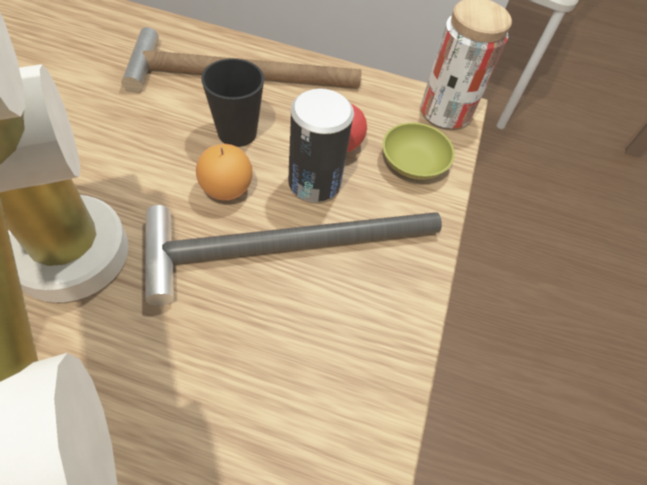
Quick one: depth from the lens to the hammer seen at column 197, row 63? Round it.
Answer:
~69 centimeters
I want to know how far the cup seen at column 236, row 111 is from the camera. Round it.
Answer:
~58 centimeters
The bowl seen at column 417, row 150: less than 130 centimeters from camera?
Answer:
Yep
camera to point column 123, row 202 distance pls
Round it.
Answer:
~58 centimeters
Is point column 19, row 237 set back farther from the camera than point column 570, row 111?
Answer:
Nope
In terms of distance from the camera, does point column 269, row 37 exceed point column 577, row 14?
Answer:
Nope
